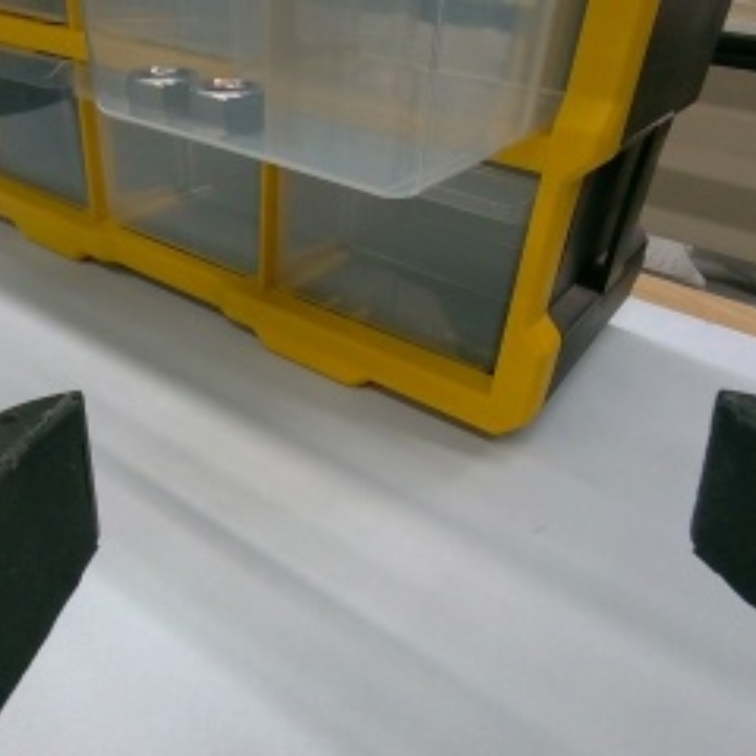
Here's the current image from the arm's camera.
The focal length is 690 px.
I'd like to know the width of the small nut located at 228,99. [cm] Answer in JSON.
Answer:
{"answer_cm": 1.3}
